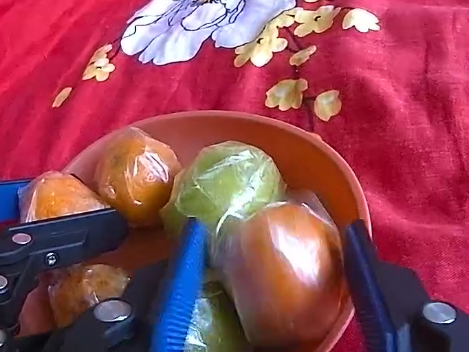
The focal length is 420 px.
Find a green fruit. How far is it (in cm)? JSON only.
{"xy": [234, 178], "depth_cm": 14.4}
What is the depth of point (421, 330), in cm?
7.3
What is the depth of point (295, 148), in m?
0.169
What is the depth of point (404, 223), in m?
0.143
